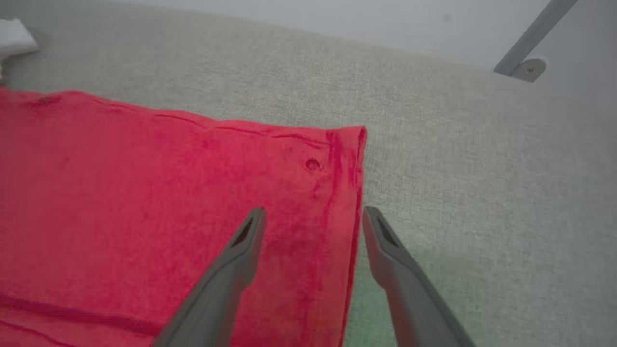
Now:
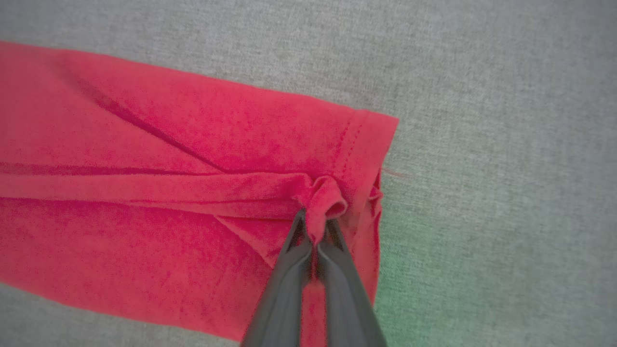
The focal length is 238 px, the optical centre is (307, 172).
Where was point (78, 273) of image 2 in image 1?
out of view
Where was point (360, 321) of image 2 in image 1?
on the gripper
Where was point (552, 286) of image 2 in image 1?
out of view
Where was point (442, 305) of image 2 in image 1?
out of view
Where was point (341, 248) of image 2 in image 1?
on the gripper
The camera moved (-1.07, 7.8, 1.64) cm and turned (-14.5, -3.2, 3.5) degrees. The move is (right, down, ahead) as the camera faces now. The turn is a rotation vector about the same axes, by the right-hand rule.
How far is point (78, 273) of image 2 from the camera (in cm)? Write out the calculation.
Same point in image 1: out of view, so can't triangulate
Estimated depth ≈ 10.9 cm
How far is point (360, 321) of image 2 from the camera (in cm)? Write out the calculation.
Same point in image 1: it moves with the camera, so can't triangulate
Estimated depth ≈ 5.3 cm
